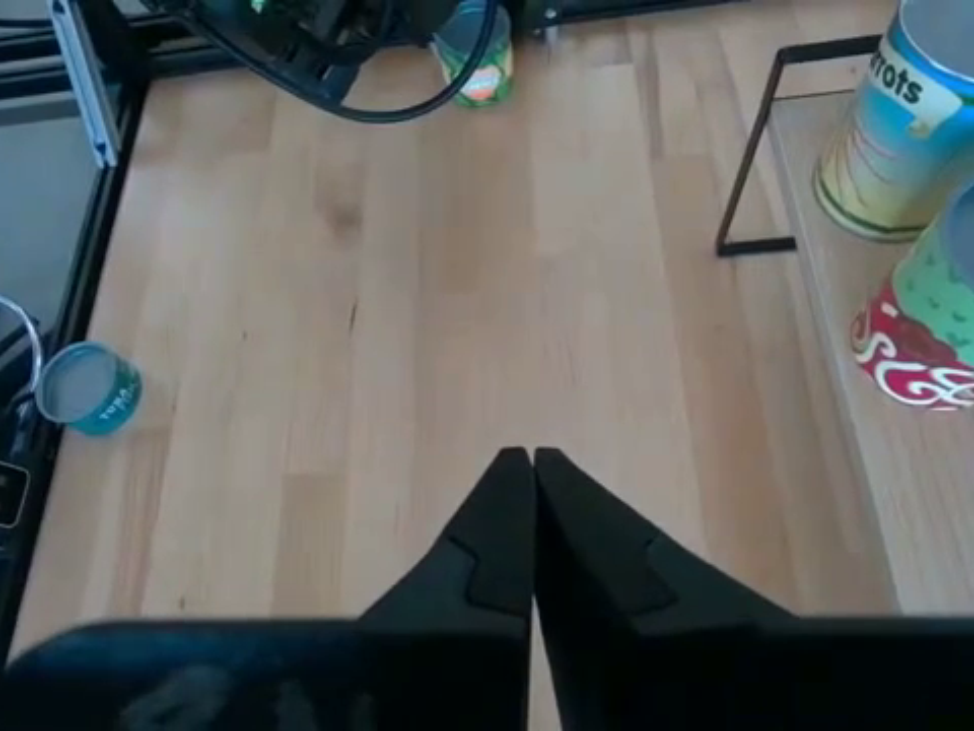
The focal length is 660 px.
Q1. If every pixel's x is replaced by image width minus x, does the reddish label at column 910, row 362 then sit to the left or right of the teal can at column 90, row 386?
(A) right (B) left
A1. (B)

Q2. If the teal can at column 90, row 386 is dragged toward the reddish label at column 910, row 362, which side of the teal can at column 90, row 386 trails, right or left?
(A) left (B) right
A2. (A)

Q3. If both were identical tools, which would look larger to this wrist camera, the reddish label at column 910, row 362 or the teal can at column 90, row 386?
(A) the teal can (B) the reddish label
A3. (B)

Q4. Is it correct to say that the teal can at column 90, row 386 sits nearer to the camera than the reddish label at column 910, row 362?
(A) no (B) yes
A4. (A)

